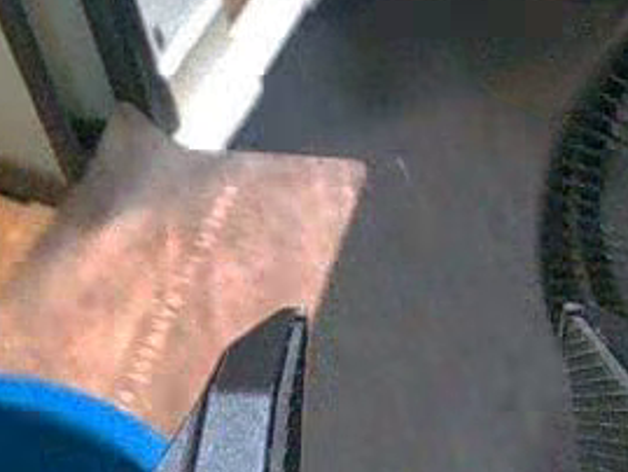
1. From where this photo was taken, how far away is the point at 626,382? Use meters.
The camera is 0.088 m from the point at 626,382.
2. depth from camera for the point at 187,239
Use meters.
Maybe 1.148 m.
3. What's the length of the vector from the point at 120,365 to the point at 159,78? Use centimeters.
Around 40.5 cm, point to point.
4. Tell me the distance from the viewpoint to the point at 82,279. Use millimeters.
The point at 82,279 sits about 1124 mm away.
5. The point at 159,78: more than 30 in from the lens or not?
Yes.
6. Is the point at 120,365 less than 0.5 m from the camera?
No.
